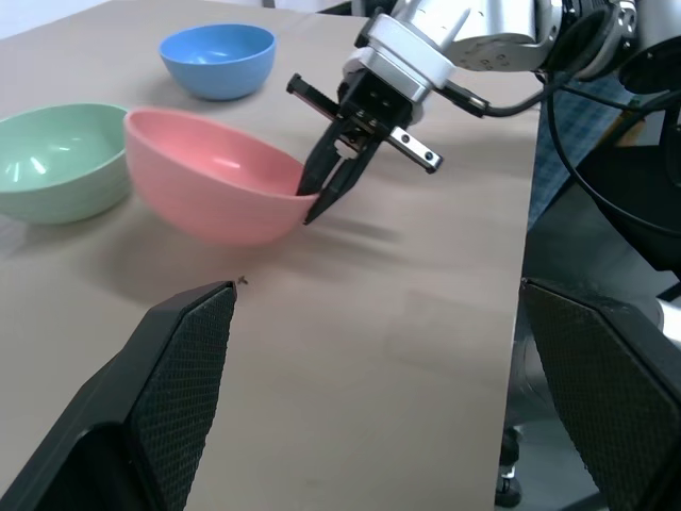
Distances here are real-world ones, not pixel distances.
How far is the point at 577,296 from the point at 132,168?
0.24 m

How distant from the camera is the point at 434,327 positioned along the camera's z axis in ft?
0.87

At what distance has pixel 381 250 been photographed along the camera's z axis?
1.020 feet

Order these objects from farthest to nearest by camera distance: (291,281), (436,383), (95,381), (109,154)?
(109,154) > (291,281) > (436,383) > (95,381)

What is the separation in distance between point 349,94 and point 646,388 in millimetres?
235

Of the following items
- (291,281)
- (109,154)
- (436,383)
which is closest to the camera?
(436,383)

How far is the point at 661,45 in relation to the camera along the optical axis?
0.28 metres

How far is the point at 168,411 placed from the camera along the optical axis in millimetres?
65

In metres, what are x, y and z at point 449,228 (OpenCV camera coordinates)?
(0.085, -0.023, 0.328)

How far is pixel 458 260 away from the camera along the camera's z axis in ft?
1.00

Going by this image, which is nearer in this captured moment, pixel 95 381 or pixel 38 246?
pixel 95 381

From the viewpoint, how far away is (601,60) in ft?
0.98

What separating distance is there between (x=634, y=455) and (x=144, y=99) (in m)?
0.54

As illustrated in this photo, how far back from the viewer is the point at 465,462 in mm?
207

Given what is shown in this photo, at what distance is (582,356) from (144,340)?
7.8 cm

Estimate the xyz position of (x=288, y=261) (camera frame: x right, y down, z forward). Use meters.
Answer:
(-0.037, 0.003, 0.301)

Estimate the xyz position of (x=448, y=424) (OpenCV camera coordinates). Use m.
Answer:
(0.057, 0.088, 0.220)

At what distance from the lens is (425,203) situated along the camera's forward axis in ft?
1.14

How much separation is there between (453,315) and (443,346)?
0.084ft

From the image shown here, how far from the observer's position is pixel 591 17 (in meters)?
0.29

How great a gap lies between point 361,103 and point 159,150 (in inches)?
4.75

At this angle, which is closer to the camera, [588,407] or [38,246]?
[588,407]

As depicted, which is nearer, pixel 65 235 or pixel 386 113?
pixel 386 113
